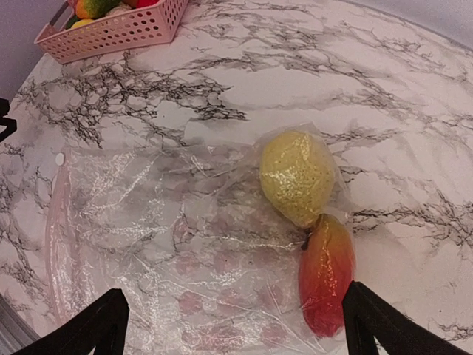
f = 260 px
Query: In the robot's view, is the yellow fruit at pixel x=296, y=164 wider than 34 mm?
Result: yes
Query: Does the toy food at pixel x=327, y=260 need moving right or left to be centred horizontally in the frame?
Result: left
Query: With the yellow fruit at pixel x=296, y=164 as the reference, is the toy food down or up on screen?
Result: down
